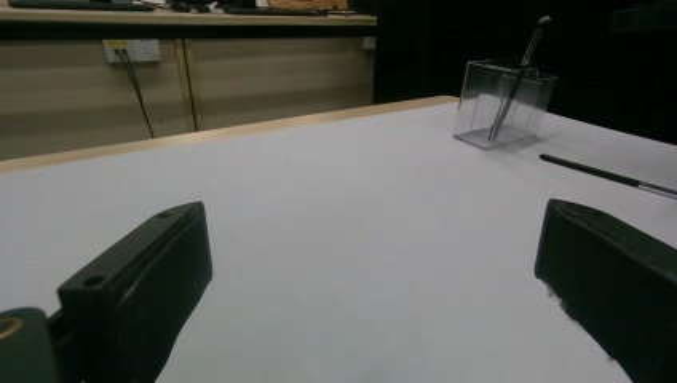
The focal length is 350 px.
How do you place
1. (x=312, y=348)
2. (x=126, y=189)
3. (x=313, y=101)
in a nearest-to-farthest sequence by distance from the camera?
(x=312, y=348), (x=126, y=189), (x=313, y=101)

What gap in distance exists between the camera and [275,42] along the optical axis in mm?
1555

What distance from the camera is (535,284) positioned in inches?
9.23

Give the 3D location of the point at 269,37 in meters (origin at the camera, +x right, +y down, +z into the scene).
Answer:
(-0.230, -0.506, 1.131)

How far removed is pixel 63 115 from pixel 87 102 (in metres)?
0.087

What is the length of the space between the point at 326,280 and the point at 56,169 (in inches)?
11.94

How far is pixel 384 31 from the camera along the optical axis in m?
1.390

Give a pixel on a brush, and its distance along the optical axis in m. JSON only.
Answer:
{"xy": [532, 45], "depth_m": 0.403}

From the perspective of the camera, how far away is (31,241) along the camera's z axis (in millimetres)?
246

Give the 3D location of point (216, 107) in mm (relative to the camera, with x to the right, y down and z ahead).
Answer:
(-544, -373, 1531)

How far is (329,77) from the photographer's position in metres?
1.799

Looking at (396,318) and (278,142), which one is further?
(278,142)

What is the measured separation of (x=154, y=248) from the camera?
6.9 cm

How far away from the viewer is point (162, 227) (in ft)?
0.249

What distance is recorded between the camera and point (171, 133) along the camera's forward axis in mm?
1454

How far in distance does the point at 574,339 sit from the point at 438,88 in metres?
1.478

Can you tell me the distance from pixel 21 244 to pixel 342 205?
0.238 metres

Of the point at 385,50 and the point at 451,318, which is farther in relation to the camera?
the point at 385,50
